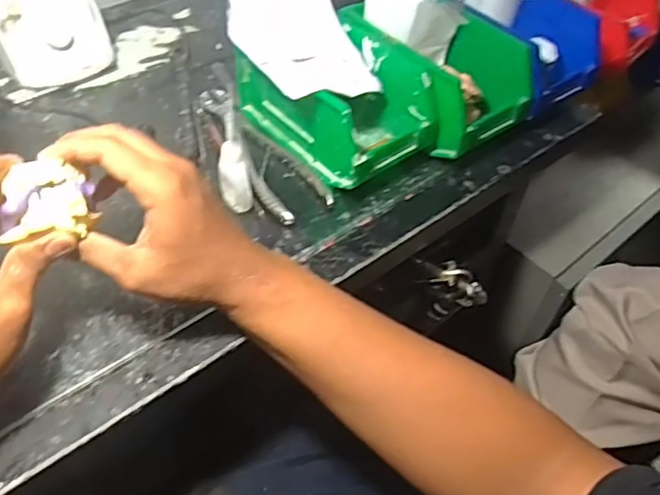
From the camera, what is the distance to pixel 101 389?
15.55 inches

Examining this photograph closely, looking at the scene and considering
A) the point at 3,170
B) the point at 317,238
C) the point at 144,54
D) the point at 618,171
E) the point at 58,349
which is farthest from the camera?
the point at 618,171

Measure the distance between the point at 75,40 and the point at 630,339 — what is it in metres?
0.622

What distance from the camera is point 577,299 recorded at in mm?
667

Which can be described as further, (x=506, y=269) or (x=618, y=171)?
(x=618, y=171)

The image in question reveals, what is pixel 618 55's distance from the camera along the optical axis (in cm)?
77.1

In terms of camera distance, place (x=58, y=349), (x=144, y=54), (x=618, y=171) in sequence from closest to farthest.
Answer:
(x=58, y=349), (x=144, y=54), (x=618, y=171)

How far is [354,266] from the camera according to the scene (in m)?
0.475

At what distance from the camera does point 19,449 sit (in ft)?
1.203

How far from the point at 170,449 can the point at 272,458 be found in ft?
0.296

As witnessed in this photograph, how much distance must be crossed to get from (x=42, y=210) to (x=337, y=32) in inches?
12.14

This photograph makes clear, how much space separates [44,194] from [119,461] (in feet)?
0.805

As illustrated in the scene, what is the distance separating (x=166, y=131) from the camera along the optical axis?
55.5cm

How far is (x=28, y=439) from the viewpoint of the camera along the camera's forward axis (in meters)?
0.371

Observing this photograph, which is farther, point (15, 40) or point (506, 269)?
point (506, 269)

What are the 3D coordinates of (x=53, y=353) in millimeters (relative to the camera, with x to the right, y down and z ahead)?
(-189, 72, 405)

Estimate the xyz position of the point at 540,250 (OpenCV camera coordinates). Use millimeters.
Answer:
(252, 3, 741)

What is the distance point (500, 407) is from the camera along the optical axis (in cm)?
38.1

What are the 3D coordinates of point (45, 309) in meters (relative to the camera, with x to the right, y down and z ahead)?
(-0.206, 0.045, 0.428)

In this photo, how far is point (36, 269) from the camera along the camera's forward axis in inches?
14.09

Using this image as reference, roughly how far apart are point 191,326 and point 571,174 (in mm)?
566

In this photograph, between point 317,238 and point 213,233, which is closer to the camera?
point 213,233

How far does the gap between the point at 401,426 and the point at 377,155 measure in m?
0.216
